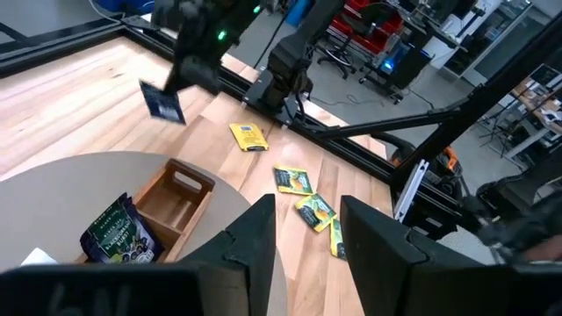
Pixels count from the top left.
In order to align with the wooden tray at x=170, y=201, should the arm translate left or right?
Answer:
The answer is left.
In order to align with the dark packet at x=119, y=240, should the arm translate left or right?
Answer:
The answer is left.
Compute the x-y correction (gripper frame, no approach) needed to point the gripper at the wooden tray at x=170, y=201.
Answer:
It's 16.9 centimeters left and 13.4 centimeters down.
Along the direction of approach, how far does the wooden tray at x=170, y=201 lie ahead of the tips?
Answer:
Around 25.8 centimeters forward.
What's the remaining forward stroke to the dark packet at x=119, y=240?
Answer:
14.4 centimeters ahead.
